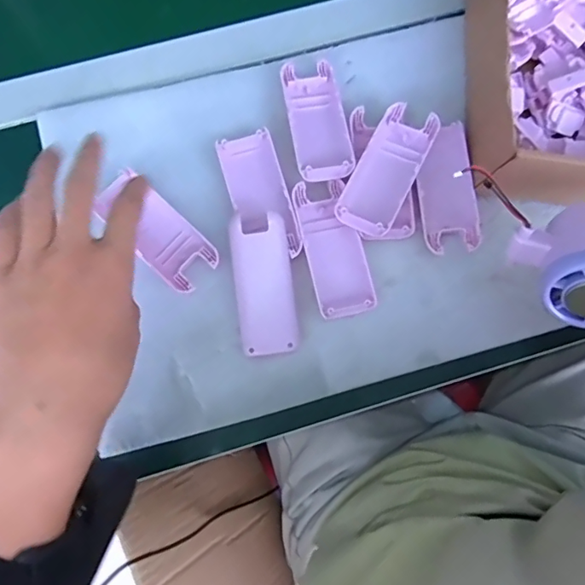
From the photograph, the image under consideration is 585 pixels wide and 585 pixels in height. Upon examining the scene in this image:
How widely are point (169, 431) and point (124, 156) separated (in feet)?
0.711

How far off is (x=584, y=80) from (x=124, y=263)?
14.20 inches

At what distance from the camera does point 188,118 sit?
1.323 ft

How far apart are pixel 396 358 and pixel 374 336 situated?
0.076 feet

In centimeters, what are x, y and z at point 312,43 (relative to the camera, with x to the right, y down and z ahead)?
(1.7, -20.9, 41.6)

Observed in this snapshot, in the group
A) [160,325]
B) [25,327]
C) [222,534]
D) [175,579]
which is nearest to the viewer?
[25,327]

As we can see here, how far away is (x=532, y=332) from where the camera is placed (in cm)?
37.0

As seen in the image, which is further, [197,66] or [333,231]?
[197,66]

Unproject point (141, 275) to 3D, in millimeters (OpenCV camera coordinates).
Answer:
(-111, -12, 364)

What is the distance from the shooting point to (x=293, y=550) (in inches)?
20.09

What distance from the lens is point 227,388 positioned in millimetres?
364

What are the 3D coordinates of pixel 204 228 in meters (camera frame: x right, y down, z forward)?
(-0.069, -0.050, 0.386)

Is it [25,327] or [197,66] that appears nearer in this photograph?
[25,327]

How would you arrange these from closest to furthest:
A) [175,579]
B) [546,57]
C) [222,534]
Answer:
[546,57]
[175,579]
[222,534]

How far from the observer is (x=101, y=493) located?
0.273m

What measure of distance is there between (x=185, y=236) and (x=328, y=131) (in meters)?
0.138

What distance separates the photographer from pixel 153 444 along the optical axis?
1.173 feet

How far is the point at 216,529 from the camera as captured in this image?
0.499m

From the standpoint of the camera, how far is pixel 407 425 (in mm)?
531

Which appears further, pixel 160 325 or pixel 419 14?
pixel 419 14

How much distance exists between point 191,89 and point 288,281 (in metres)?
0.185

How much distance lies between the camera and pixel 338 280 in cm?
36.7

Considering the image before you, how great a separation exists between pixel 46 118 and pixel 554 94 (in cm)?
39.8
